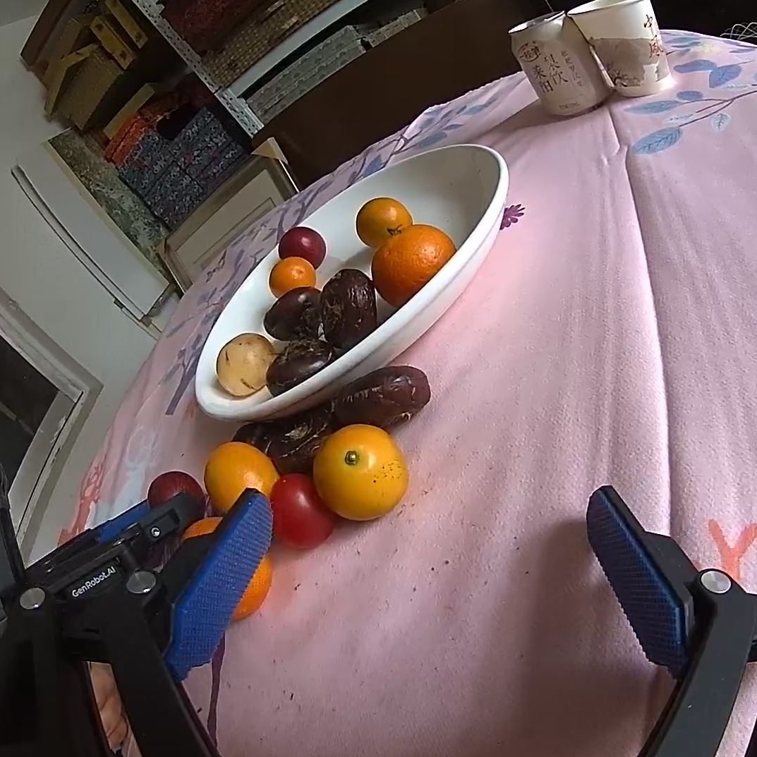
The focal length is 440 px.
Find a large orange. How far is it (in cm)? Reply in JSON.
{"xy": [414, 255], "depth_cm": 19.6}
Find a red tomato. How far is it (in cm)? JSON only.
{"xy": [300, 518], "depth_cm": 16.1}
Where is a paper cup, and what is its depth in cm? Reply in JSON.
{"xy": [618, 25], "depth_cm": 22.1}
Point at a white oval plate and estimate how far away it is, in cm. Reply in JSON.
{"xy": [453, 188], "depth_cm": 29.3}
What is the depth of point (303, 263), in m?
0.31
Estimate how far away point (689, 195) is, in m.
0.17
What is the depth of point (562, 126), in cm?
30.3
